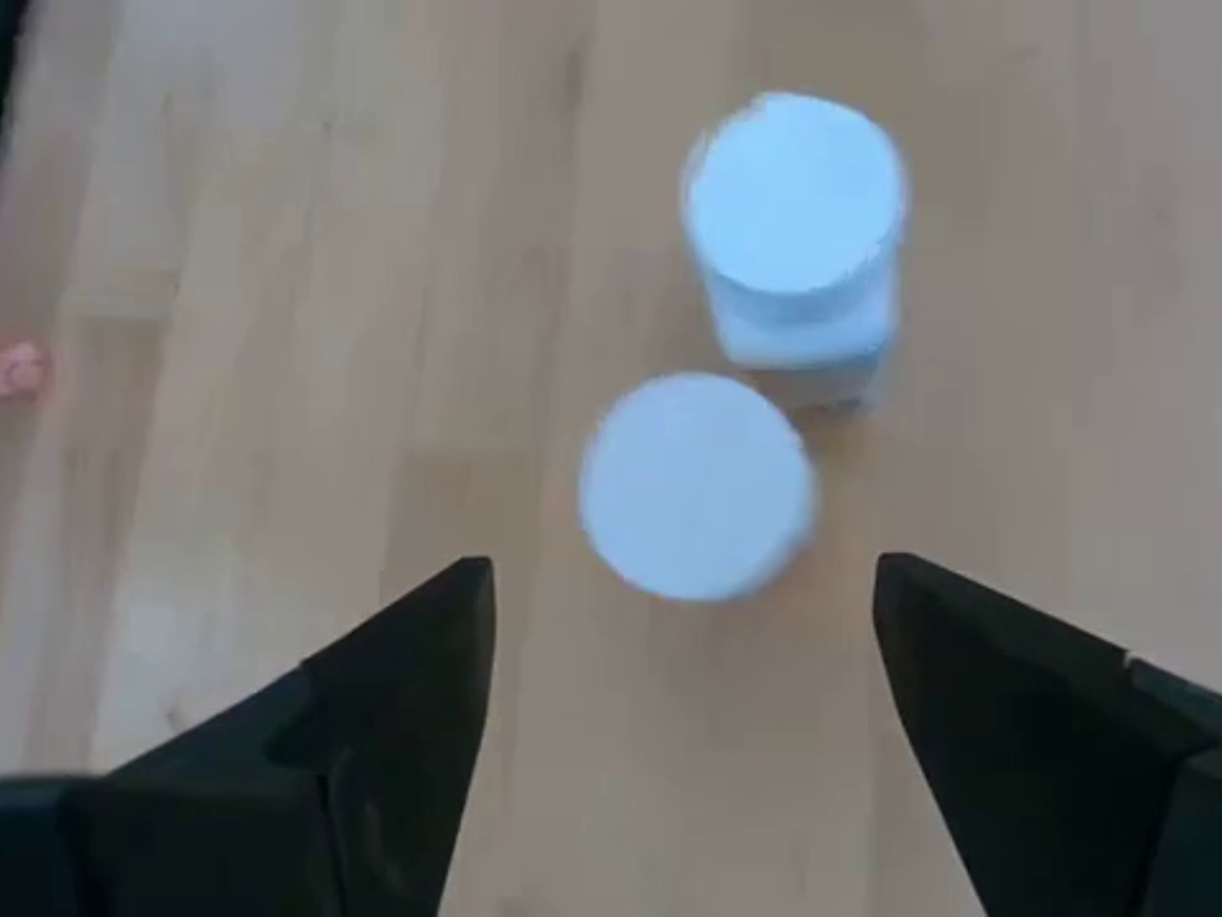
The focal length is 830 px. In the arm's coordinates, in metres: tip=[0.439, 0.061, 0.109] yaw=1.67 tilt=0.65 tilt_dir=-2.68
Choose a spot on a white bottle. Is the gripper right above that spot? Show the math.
White bottle: pixel (795, 177)
Spot straight below the gripper: (778, 628)
Gap right in the picture ≈ 0.014 m
Gap up in the picture ≈ 0.076 m
Picture right, in the arm's axes = (cos(yaw), sin(yaw)) = (cos(1.67), sin(1.67)) = (-0.099, 0.995)
Picture up, in the arm's axes = (-sin(yaw), cos(yaw)) = (-0.995, -0.099)
Move = gap right · picture right + gap up · picture up = 0.014 · (-0.099, 0.995) + 0.076 · (-0.995, -0.099) = (-0.077, 0.006) m
Target = tip + move = (0.439, 0.061) + (-0.077, 0.006) = (0.362, 0.067) m
Length of the move = √((-0.077)² + 0.006²) = 0.077 m
Lined up (within 0.02 m)? 0.077 ≥ 0.02, so no
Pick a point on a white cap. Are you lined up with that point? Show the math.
White cap: pixel (701, 480)
Spot straight below the gripper: (778, 628)
Gap right in the picture ≈ -0.008 m
Gap up in the picture ≈ 0.026 m
Picture right, in the arm's axes = (cos(yaw), sin(yaw)) = (cos(1.67), sin(1.67)) = (-0.099, 0.995)
Picture up, in the arm's axes = (-sin(yaw), cos(yaw)) = (-0.995, -0.099)
Move = gap right · picture right + gap up · picture up = -0.008 · (-0.099, 0.995) + 0.026 · (-0.995, -0.099) = (-0.025, -0.011) m
Target = tip + move = (0.439, 0.061) + (-0.025, -0.011) = (0.414, 0.050) m
Length of the move = √((-0.025)² + (-0.011)²) = 0.027 m
Lined up (within 0.02 m)? 0.027 ≥ 0.02, so no
